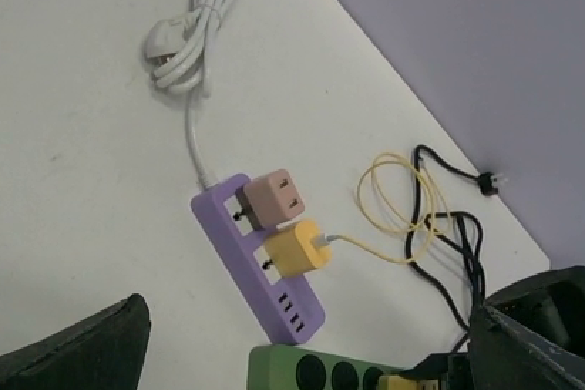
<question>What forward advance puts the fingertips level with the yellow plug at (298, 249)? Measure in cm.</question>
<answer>~21.6 centimeters</answer>
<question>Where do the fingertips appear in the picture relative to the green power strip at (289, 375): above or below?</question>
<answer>above</answer>
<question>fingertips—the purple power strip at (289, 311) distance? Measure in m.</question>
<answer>~0.347 meters</answer>
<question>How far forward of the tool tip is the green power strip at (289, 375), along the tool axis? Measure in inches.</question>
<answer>~5.5 inches</answer>
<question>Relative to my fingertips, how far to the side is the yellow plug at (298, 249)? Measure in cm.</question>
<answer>left by 2.3 centimeters</answer>
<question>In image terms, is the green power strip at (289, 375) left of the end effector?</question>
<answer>yep</answer>
